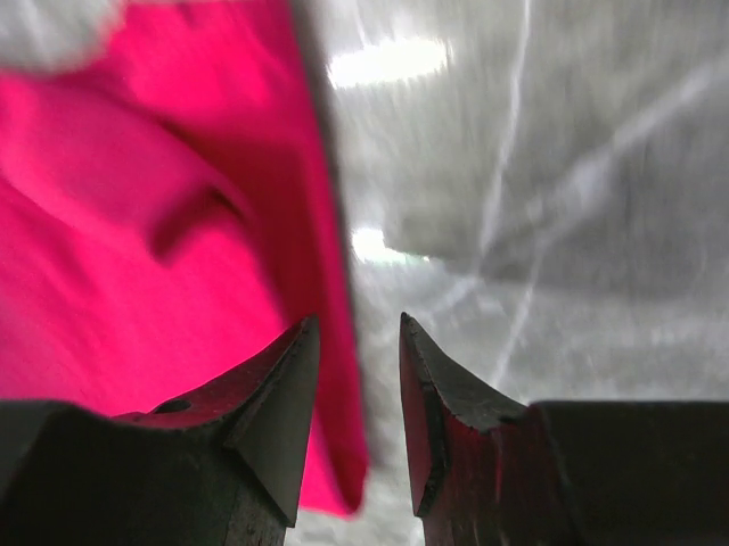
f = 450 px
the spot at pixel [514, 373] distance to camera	7.0 in
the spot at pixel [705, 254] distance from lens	5.4 in
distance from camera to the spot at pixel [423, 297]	7.0 in
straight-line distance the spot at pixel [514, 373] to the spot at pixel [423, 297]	1.9 in
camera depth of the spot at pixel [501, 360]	7.0 in
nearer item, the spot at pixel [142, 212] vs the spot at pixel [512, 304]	The spot at pixel [142, 212]
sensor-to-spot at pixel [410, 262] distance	6.8 in
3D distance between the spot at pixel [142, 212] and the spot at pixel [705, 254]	6.6 in
